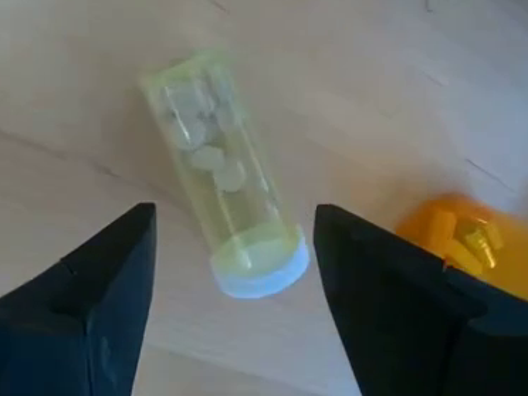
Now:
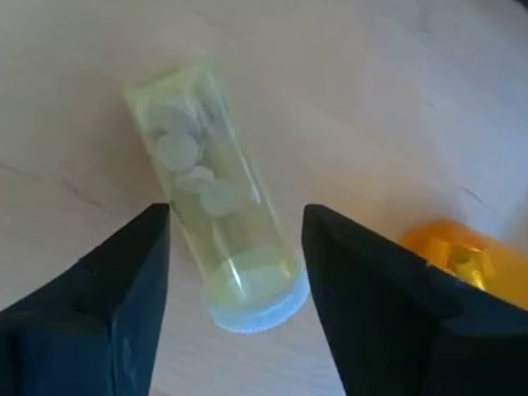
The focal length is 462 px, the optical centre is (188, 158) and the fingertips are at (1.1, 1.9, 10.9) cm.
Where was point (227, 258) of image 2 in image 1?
[234, 234]
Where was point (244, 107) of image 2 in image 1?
[252, 88]
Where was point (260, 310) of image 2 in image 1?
[263, 276]
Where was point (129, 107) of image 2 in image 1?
[143, 91]
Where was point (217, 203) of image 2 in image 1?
[226, 180]
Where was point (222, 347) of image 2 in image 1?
[225, 308]
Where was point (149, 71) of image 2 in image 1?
[164, 57]
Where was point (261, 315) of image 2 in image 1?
[264, 281]
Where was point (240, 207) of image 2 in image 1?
[247, 186]
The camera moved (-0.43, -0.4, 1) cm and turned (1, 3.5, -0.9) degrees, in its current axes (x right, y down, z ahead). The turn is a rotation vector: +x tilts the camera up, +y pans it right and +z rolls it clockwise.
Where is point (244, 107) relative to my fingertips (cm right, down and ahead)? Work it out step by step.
Same point in image 1: (252, 88)
Lens distortion: small
With the camera's turn undone = (252, 88) rotated by (-1, -3.5, 0.9) degrees = (224, 97)
Disparity in x = 224 - 244 = -20 px
Pixels from centre = 224 - 188 = 36 px
Depth = (focal length * move right - pixels from centre * move ahead) / disparity = (462 * (-0.43) - 36 * 1) / (-20) = (-198.66 - 36) / (-20) = -234.66 / (-20) = 11.7 cm
Right of the camera = (x - centre x) * depth / focal length = (244 - 188) * 11.7 / 462 = 1.4 cm
Down from the camera = (y - centre y) * depth / focal length = (107 - 158) * 11.7 / 462 = -1.3 cm
Offset = (right, down, depth) - fingertips = (1.4, -1.3, 11.7) - (1.1, 1.9, 10.9) = (0.3, -3.2, 0.8) cm
Between the fingers? no
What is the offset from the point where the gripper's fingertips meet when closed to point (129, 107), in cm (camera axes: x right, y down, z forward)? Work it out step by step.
Same point in image 1: (143, 91)
Lens distortion: small, but the shift is too small to rely on once the turn is undone
Estimated depth ~ 10.8 cm
Right of the camera = (x - centre x) * depth / focal length = (129 - 188) * 10.8 / 462 = -1.4 cm
Down from the camera = (y - centre y) * depth / focal length = (107 - 158) * 10.8 / 462 = -1.2 cm
Offset = (right, down, depth) - fingertips = (-1.4, -1.2, 10.8) - (1.1, 1.9, 10.9) = (-2.5, -3.1, -0.1) cm
Between the fingers? no
